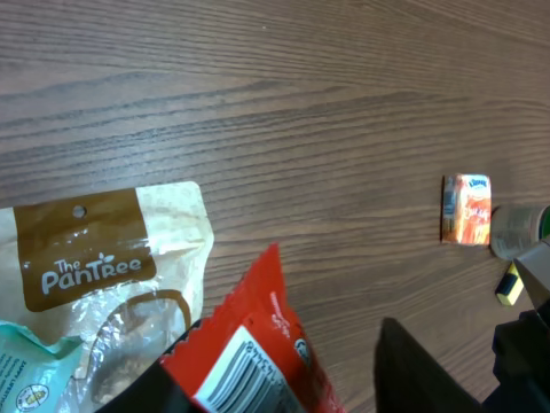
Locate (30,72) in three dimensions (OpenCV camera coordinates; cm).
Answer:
(-14.8, -8.1, 23.0)

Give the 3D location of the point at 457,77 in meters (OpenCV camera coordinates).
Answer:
(0.212, -0.149, 0.420)

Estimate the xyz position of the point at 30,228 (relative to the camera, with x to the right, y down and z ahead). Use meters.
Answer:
(-0.142, 0.013, 0.222)

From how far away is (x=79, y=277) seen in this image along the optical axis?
21.9 centimetres

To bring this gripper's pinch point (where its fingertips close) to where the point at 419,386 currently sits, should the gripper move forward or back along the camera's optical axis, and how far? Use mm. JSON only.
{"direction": "back", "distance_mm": 31}

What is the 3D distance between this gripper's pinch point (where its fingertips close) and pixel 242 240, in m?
0.20

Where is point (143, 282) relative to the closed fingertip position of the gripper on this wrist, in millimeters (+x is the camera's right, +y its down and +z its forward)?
(-82, 12, 133)

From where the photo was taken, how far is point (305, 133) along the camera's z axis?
320 mm

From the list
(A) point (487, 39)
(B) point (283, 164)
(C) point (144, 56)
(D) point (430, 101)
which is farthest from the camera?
(A) point (487, 39)

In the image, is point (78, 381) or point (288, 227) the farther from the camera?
point (288, 227)

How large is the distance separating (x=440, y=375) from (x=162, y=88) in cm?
25.5

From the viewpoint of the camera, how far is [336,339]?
330mm

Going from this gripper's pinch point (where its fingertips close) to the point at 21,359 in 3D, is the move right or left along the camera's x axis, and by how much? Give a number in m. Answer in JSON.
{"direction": "left", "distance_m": 0.121}

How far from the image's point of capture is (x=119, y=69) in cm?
25.3

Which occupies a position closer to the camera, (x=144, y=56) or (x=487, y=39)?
(x=144, y=56)

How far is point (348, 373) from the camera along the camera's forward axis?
1.100 feet

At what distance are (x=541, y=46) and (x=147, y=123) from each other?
1.824 feet

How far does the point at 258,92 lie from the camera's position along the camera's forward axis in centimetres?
30.1

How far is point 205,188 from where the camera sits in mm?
278

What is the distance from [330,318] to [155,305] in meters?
0.16

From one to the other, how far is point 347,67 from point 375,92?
3.8 centimetres

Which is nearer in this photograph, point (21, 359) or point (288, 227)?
point (21, 359)

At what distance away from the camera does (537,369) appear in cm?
13.2

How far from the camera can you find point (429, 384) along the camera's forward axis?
0.206ft

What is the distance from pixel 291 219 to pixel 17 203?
18.8 centimetres

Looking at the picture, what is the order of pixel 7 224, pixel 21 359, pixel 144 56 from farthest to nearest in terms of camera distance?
pixel 144 56
pixel 7 224
pixel 21 359

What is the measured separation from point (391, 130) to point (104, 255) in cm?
28.0
